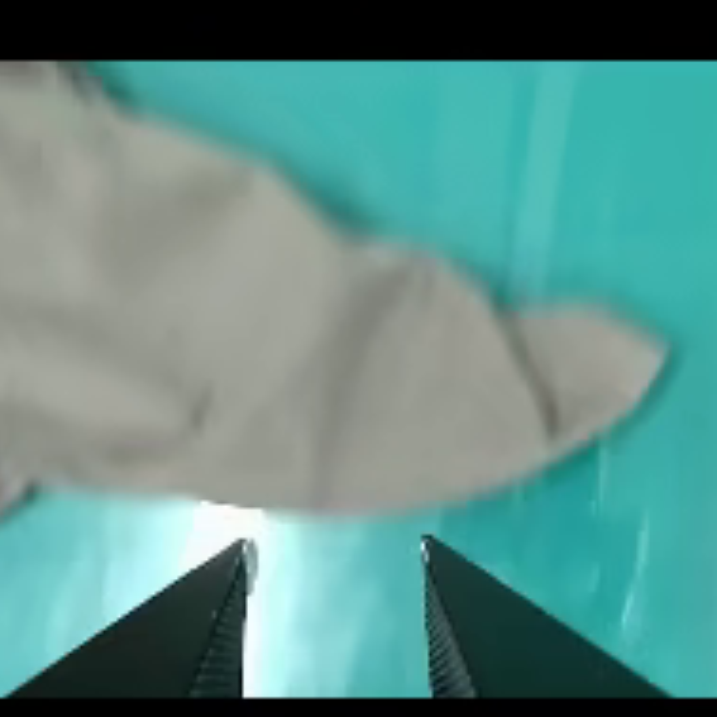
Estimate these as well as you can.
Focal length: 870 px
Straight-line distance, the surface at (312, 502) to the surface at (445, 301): 97 mm.
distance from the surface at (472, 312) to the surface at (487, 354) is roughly 18 mm
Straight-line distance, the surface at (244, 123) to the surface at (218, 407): 125 mm.
